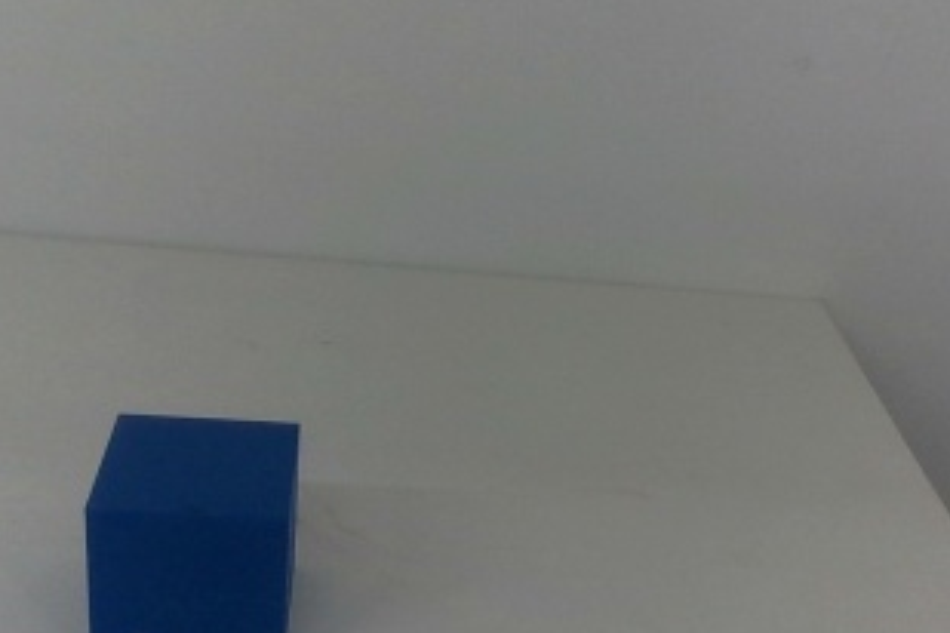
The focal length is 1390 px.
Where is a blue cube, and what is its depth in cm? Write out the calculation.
Location: (195, 545)
Opposite edges: (88, 538), (294, 548)
Size in the image = √((294 - 88)² + (548 - 538)²) = 206 px
Real size ≈ 5.3 cm
Depth = focal length · real size / size in the image = 1390 · 5.3 / 206 = 35.8 cm
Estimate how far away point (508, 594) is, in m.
0.430
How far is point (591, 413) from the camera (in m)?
0.549
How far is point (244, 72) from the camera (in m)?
0.610
